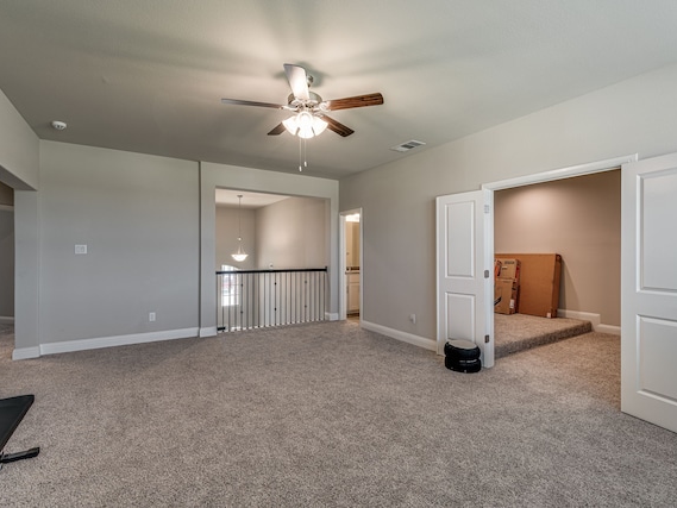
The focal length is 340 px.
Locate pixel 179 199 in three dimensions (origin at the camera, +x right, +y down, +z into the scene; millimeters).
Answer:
(-2403, -826, 5085)

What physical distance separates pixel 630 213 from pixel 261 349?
4148 millimetres

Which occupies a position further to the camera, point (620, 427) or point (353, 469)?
point (620, 427)

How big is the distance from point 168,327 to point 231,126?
10.3 ft

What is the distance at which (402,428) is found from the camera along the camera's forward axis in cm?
245

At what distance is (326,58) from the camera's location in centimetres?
243

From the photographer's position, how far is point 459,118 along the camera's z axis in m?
3.46

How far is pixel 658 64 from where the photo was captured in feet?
8.15

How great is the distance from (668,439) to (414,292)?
9.36ft

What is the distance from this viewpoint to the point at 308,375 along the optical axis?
11.6ft

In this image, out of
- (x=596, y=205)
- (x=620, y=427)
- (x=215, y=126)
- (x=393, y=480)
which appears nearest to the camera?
(x=393, y=480)

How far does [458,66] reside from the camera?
8.31ft

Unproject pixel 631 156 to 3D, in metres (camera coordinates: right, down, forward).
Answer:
(2.33, -0.78, 2.66)

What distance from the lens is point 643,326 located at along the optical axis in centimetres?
255

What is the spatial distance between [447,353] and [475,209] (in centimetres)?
165

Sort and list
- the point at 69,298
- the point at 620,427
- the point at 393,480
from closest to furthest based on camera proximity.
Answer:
1. the point at 393,480
2. the point at 620,427
3. the point at 69,298

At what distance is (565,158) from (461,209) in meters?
1.15

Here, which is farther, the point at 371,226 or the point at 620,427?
the point at 371,226

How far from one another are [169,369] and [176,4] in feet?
11.1

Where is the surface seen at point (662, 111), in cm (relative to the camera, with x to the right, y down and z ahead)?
(244, -107, 251)

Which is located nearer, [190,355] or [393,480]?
[393,480]

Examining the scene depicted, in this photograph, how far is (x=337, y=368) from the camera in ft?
12.3

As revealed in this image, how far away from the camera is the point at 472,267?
3839 millimetres
